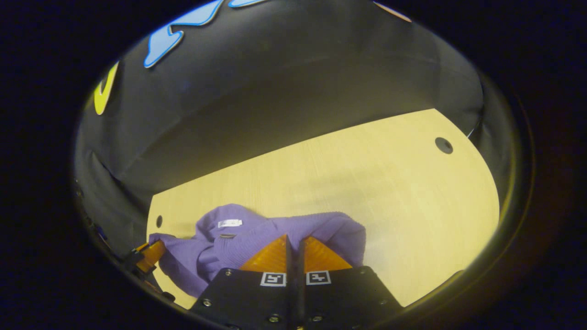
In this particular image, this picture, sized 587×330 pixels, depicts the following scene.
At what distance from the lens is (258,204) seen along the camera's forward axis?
0.297 metres

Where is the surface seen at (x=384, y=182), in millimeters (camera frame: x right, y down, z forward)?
(174, 31, 245)

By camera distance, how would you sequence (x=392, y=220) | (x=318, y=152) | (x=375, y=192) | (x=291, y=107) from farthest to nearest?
(x=318, y=152)
(x=291, y=107)
(x=375, y=192)
(x=392, y=220)

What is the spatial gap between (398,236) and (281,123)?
34.8 cm

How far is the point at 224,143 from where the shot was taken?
34.0 centimetres

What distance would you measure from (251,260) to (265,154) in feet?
1.082

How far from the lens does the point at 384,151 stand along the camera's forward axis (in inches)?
11.40

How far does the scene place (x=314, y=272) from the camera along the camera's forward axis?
0.220 ft

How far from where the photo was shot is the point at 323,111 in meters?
0.306

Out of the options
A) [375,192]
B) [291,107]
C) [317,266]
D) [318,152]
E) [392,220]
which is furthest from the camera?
[318,152]

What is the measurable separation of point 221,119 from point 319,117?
0.222m

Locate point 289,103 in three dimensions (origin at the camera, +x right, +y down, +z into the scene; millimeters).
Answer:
(-10, -153, 277)

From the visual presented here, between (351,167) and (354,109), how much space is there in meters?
0.165

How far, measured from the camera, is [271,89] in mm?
242

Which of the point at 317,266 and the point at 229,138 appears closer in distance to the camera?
the point at 317,266

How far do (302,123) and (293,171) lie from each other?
0.422 feet

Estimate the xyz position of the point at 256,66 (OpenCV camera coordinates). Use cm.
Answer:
(-6.7, -20.5, 19.6)

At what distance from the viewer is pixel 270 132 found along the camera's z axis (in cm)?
33.7

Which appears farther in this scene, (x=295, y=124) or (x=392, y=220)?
(x=295, y=124)

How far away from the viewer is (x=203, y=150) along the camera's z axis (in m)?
0.344

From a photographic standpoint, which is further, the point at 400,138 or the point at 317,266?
the point at 400,138

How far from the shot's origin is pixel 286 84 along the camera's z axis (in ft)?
0.783

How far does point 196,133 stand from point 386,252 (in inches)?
18.73
